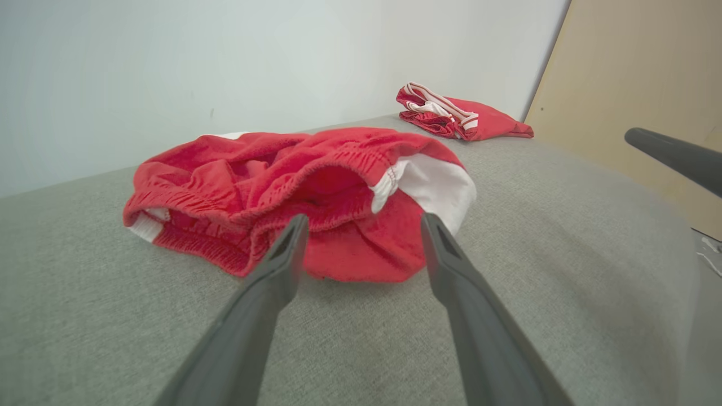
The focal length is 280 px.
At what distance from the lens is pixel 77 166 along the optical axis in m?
0.39

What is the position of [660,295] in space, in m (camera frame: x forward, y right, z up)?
(0.225, 0.261, -0.069)

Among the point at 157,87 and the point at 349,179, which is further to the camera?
the point at 157,87

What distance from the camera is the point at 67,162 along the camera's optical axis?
0.38 meters

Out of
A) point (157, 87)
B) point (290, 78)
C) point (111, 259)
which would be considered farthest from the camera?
point (290, 78)

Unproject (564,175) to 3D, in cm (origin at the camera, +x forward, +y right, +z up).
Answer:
(37.6, 28.5, 5.6)

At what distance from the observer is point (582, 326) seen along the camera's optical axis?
194mm

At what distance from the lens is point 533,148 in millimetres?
441

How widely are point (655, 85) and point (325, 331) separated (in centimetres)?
116.5

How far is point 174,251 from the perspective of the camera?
183mm

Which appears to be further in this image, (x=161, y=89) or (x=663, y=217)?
(x=161, y=89)

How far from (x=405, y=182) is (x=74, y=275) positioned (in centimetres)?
20.9

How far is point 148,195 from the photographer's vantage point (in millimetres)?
166

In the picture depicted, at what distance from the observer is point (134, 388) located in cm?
12.1

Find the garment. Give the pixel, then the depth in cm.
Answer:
(316,185), 14.4 cm

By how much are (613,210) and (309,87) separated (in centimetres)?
53.6

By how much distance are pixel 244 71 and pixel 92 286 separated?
16.91 inches

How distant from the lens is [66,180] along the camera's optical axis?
385mm

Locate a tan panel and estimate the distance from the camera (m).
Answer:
[637, 84], 0.788 m
